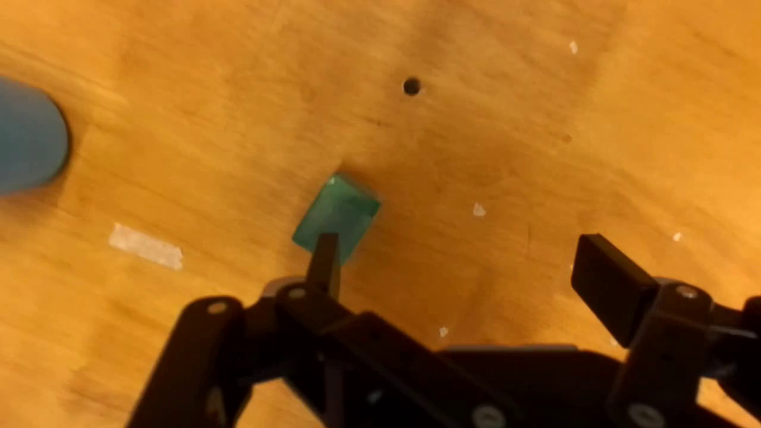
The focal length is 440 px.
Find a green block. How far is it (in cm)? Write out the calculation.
Location: (339, 208)
Edges: (311, 204), (363, 236)
Span in pixels = √((363 − 311)² + (236 − 204)²) = 61 px
True span ≈ 2.9 cm
Depth = focal length × true span / span in pixels = 440 × 2.9 / 61 = 20.9 cm
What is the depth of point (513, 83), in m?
0.233
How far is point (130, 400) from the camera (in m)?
0.256
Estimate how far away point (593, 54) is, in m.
0.231
